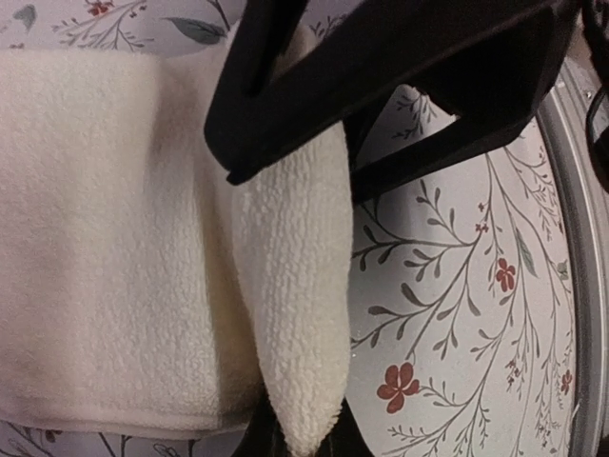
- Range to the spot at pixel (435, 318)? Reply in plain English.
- In camera coordinates, the spot at pixel (435, 318) has a depth of 12.1 centimeters.
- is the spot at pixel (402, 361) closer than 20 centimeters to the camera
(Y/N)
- Y
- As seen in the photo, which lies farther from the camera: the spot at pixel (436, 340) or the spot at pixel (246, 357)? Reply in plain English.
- Of the spot at pixel (436, 340) and the spot at pixel (246, 357), the more remote from the camera is the spot at pixel (436, 340).
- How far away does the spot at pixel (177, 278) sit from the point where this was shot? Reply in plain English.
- The range from the camera to the spot at pixel (177, 278) is 9.5 centimeters.
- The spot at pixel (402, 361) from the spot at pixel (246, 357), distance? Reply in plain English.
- Measured in 3D, the distance from the spot at pixel (402, 361) to the spot at pixel (246, 357) is 6.1 centimeters.
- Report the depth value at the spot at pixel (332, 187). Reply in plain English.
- The z-distance from the camera to the spot at pixel (332, 187) is 8.2 centimeters.
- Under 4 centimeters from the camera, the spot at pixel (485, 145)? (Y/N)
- N
